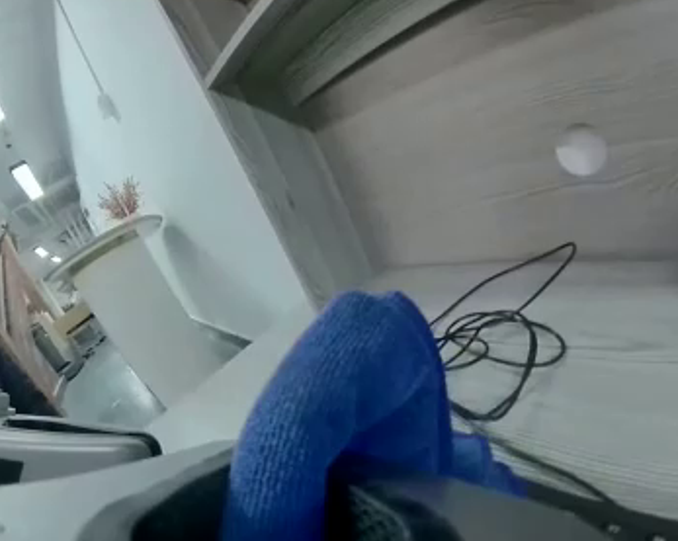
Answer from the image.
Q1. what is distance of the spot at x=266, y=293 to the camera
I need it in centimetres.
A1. The spot at x=266, y=293 sits 97.7 cm from the camera.

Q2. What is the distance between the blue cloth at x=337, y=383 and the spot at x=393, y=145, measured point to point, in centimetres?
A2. Measured point to point, the blue cloth at x=337, y=383 and the spot at x=393, y=145 are 35.4 cm apart.

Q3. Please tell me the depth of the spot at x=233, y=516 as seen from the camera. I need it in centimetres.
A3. From the viewpoint of this photo, the spot at x=233, y=516 is 6.4 cm away.

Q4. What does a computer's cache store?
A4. Frequently used data for quick access

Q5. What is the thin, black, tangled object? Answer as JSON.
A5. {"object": "cable"}

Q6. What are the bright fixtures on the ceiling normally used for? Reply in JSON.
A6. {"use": "lighting the room"}

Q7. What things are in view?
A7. Blue cloth, black cable, wooden shelf, rounded counter, reddish plant, ceiling lights

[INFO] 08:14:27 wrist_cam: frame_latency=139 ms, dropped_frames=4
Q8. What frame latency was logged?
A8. The logged frame latency was 139 ms.

